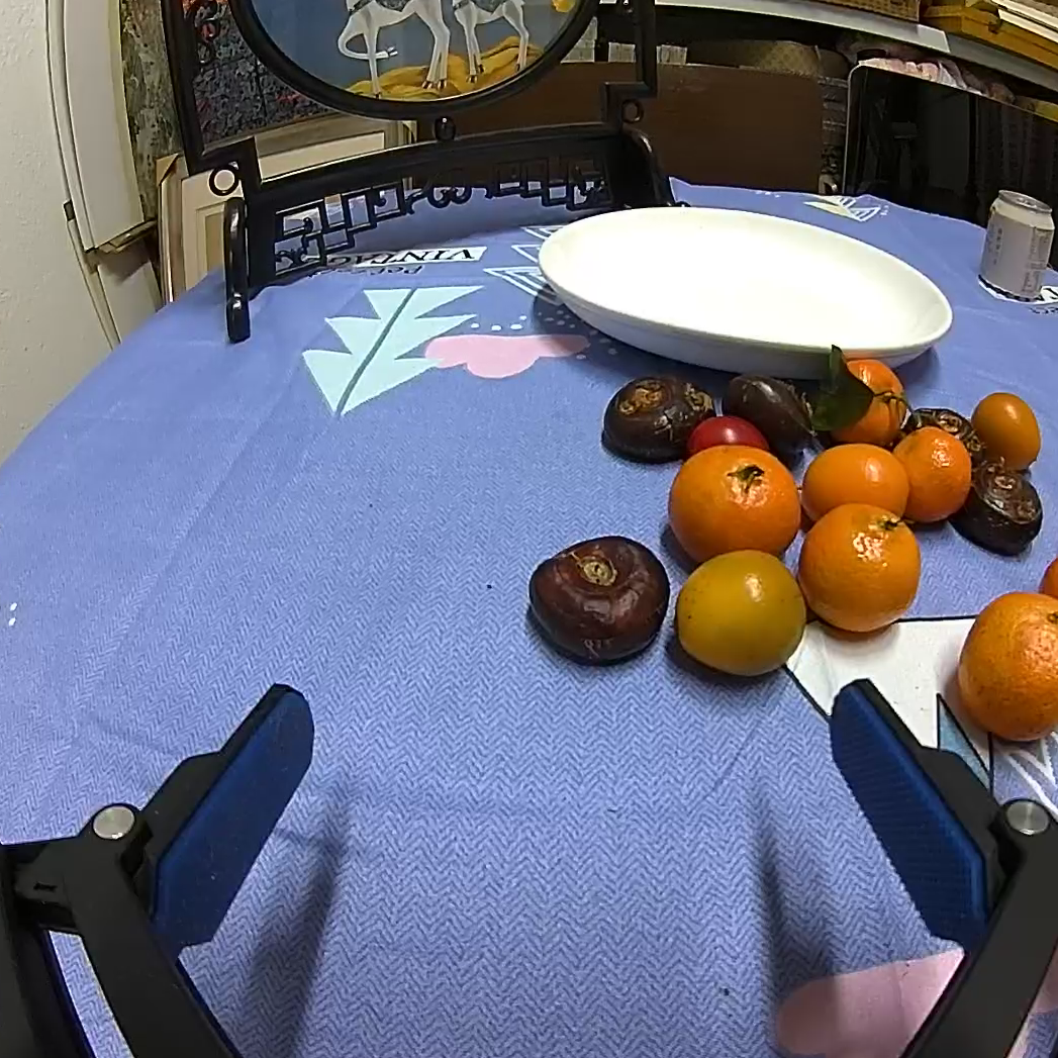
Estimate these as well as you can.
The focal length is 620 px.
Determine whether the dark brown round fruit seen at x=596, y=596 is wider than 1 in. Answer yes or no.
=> yes
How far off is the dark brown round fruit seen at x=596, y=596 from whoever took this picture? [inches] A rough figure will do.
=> 7 in
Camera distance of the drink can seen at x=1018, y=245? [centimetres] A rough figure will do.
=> 40 cm
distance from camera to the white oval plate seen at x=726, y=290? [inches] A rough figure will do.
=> 15 in
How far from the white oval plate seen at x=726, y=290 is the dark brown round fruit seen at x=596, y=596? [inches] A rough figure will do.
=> 11 in
